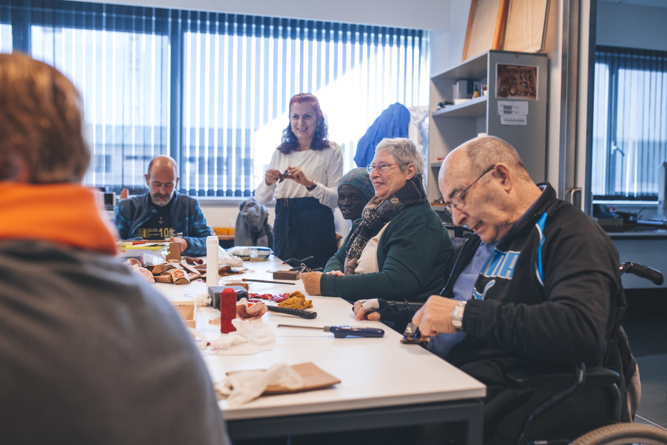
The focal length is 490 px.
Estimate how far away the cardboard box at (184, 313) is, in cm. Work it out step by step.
Edges: (191, 300), (191, 327)
Physical size ≈ 8.9 cm
Apparent size = 327 - 300 = 27 px
Depth = focal length × physical size / apparent size = 490 × 8.9 / 27 = 161.5 cm
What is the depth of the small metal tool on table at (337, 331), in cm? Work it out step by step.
Edges: (278, 326), (378, 328)
Physical size ≈ 27.4 cm
Apparent size = √((378 - 278)² + (328 - 326)²) = 100 px
Depth = focal length × physical size / apparent size = 490 × 27.4 / 100 = 134.3 cm
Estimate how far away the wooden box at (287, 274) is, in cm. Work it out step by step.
Edges: (272, 274), (298, 275)
Physical size ≈ 11.9 cm
Apparent size = √((298 - 272)² + (275 - 274)²) = 26 px
Depth = focal length × physical size / apparent size = 490 × 11.9 / 26 = 224.3 cm
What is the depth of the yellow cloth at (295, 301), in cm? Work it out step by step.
Edges: (278, 303), (312, 307)
Physical size ≈ 11.6 cm
Apparent size = √((312 - 278)² + (307 - 303)²) = 34 px
Depth = focal length × physical size / apparent size = 490 × 11.6 / 34 = 167.2 cm
